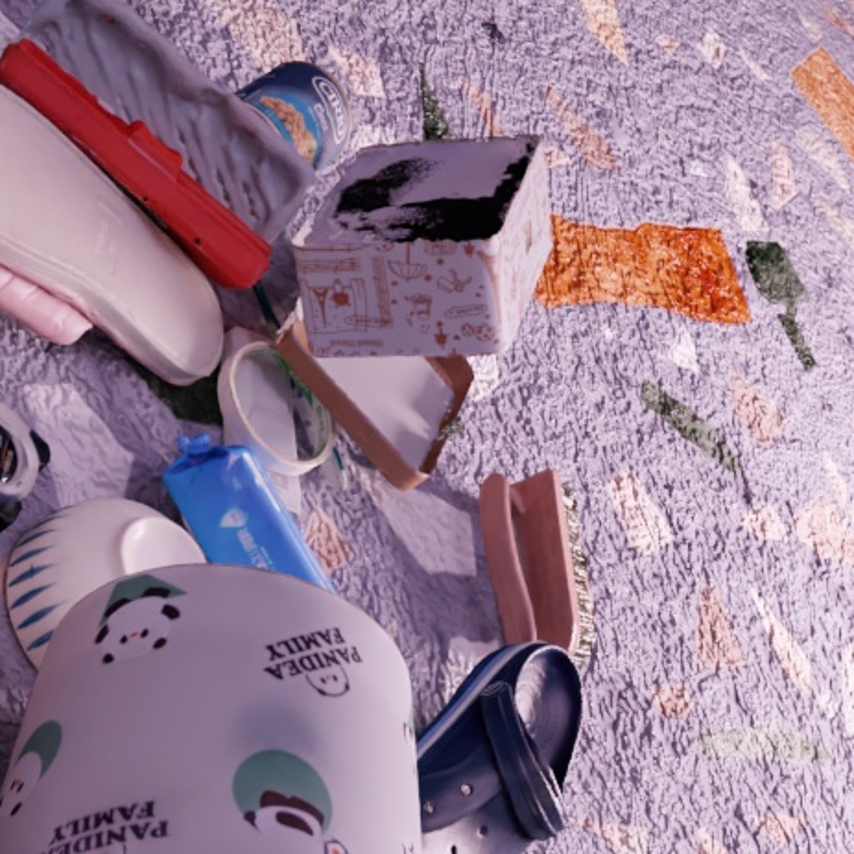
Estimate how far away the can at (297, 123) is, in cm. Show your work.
Opposite edges: (262, 75), (344, 154)
Real size parallel to the image plane: about 7.6 cm
Size in pixels = sqrt((344 - 262)^2 + (154 - 75)^2) = 114 px
Focal length: about 1690 px
Depth = focal length * real size / size in pixels = 1690 * 7.6 / 114 = 112.7 cm
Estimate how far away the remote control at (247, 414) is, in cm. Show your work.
Opposite edges: (227, 343), (298, 520)
Real size parallel to the image plane: about 11.9 cm
Size in pixels = sqrt((298 - 227)^2 + (520 - 343)^2) = 191 px
Depth = focal length * real size / size in pixels = 1690 * 11.9 / 191 = 105.3 cm
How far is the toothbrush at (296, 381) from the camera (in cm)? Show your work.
Opposite edges: (261, 278), (334, 479)
Real size parallel to the image plane: about 13.9 cm
Size in pixels = sqrt((334 - 261)^2 + (479 - 278)^2) = 214 px
Depth = focal length * real size / size in pixels = 1690 * 13.9 / 214 = 109.8 cm
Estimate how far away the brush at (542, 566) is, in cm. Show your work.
Opposite edges: (540, 471), (582, 664)
Real size parallel to the image plane: about 13.4 cm
Size in pixels = sqrt((582 - 540)^2 + (664 - 471)^2) = 198 px
Depth = focal length * real size / size in pixels = 1690 * 13.4 / 198 = 114.4 cm
